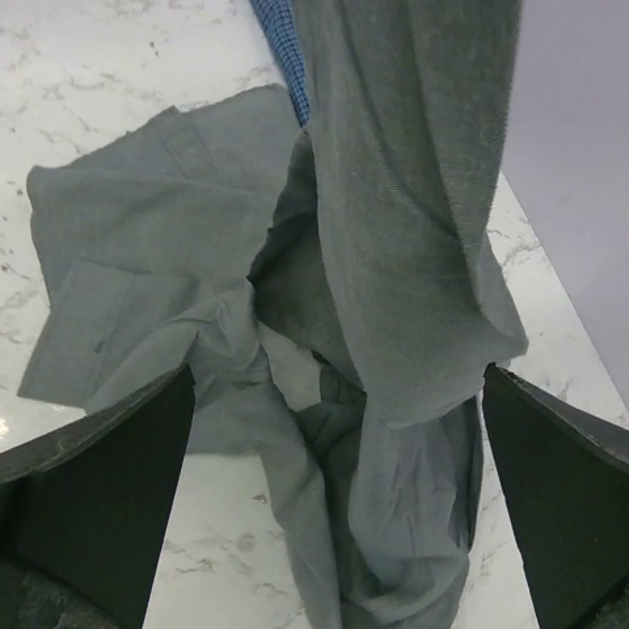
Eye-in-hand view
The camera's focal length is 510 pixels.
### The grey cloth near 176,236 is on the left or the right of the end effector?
From what I can see, left.

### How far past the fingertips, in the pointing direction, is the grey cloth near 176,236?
About 0.266 metres.

